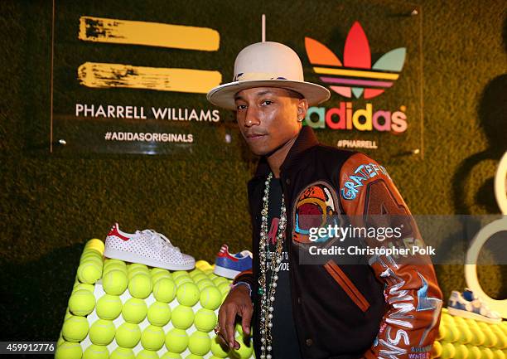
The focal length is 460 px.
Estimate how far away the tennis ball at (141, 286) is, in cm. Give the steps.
Opposite edges: (140, 273), (140, 298)
Real size parallel to the image plane ≈ 10.5 cm
Size in pixels = 298 − 273 = 25 px
Depth = focal length × real size ÷ size in pixels = 460 × 10.5 ÷ 25 = 193.2 cm
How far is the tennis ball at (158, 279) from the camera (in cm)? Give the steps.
Opposite edges: (152, 280), (171, 274)
Real size parallel to the image plane ≈ 8.7 cm
Size in pixels = √((171 − 152)² + (280 − 274)²) = 20 px
Depth = focal length × real size ÷ size in pixels = 460 × 8.7 ÷ 20 = 200.1 cm
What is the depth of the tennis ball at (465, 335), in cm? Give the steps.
Opposite edges: (463, 325), (467, 343)
Real size parallel to the image plane ≈ 9.8 cm
Size in pixels = √((467 − 463)² + (343 − 325)²) = 18 px
Depth = focal length × real size ÷ size in pixels = 460 × 9.8 ÷ 18 = 250.4 cm
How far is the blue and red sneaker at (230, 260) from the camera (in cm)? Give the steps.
Opposite edges: (215, 258), (251, 268)
Real size parallel to the image plane ≈ 18.7 cm
Size in pixels = √((251 − 215)² + (268 − 258)²) = 37 px
Depth = focal length × real size ÷ size in pixels = 460 × 18.7 ÷ 37 = 232.5 cm
